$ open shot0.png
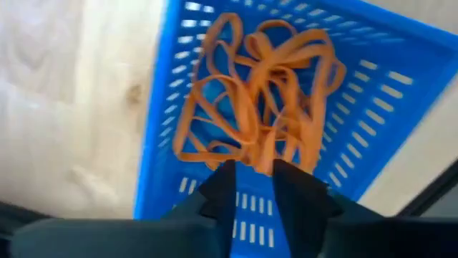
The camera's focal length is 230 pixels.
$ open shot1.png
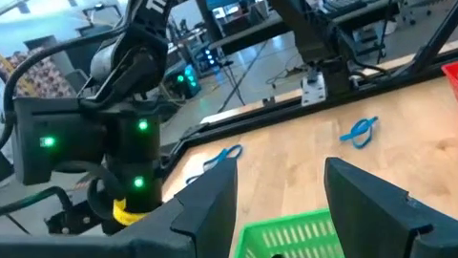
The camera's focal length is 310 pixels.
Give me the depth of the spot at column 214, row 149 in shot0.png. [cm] About 16.6 centimeters.
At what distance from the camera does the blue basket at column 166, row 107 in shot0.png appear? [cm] About 11.0 centimeters.
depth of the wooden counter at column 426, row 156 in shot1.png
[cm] About 35.8 centimeters.
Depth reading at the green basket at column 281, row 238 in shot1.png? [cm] About 29.0 centimeters.
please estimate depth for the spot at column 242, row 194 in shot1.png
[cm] About 46.0 centimeters.
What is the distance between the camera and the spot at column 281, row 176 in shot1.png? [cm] About 45.8 centimeters.
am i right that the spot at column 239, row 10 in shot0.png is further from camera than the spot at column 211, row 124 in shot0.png No.
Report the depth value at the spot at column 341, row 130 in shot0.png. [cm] About 13.9 centimeters.
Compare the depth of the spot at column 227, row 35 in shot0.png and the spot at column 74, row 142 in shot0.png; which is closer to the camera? The spot at column 227, row 35 in shot0.png.
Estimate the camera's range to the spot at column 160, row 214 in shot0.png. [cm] About 15.3 centimeters.
